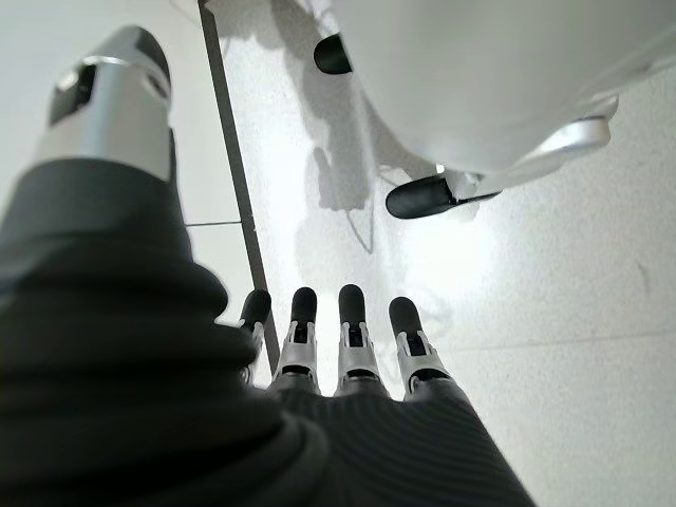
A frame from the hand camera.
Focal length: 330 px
Do you think the spot at (34, 94) or the spot at (337, 252) is closer to the camera? -> spot at (34, 94)
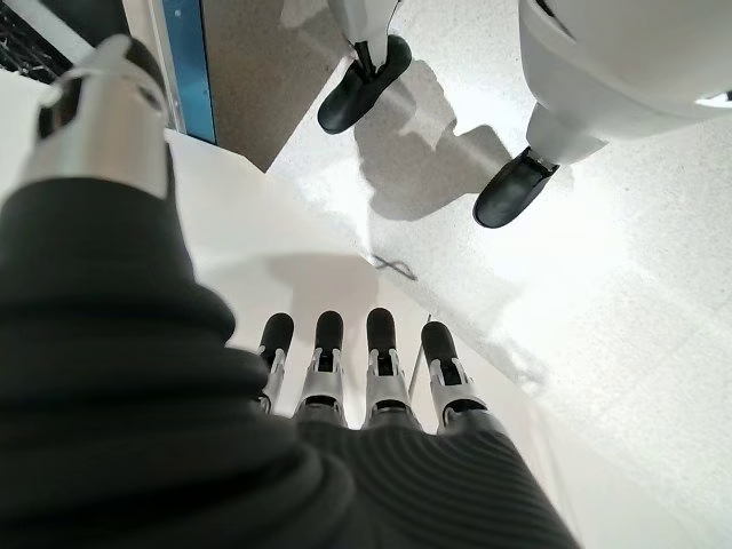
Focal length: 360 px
Do you think the spot at (325, 174) or the spot at (551, 347) is closer to the camera? -> spot at (551, 347)
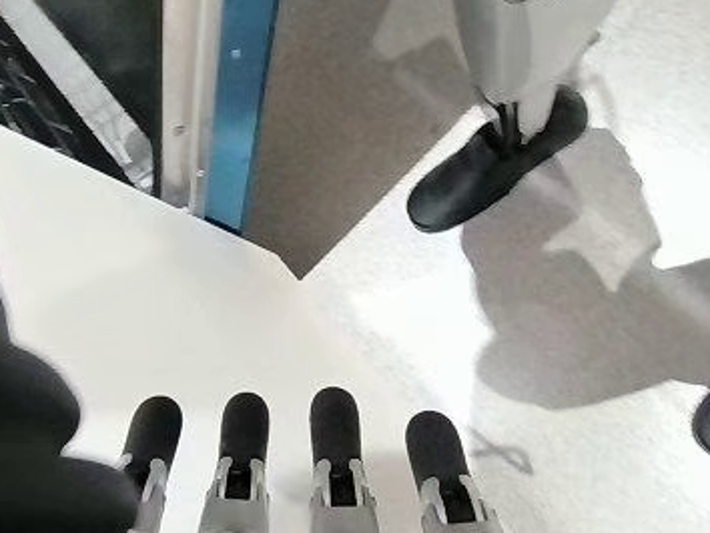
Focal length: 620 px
Do you think the spot at (532, 23) or the spot at (345, 363) is closer to the camera? -> spot at (532, 23)
